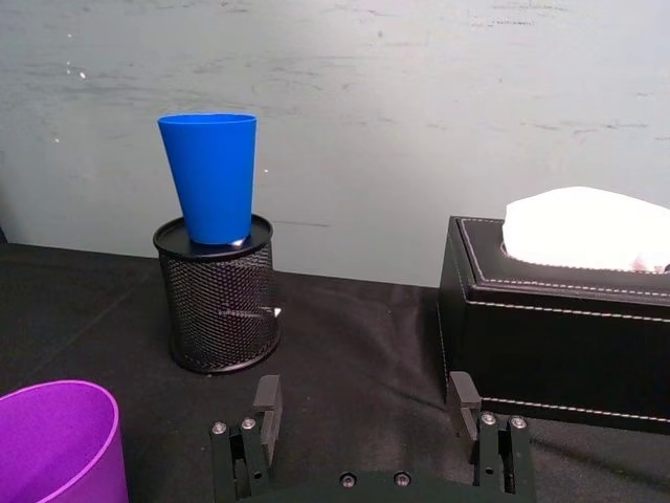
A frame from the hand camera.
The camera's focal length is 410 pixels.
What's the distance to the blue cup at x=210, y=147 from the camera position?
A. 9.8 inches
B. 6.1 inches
A

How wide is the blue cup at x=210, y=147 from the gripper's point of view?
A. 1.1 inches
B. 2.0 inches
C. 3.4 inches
B

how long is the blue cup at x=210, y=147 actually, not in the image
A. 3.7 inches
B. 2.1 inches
A

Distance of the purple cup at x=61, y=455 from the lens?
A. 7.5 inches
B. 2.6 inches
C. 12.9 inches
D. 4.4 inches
A

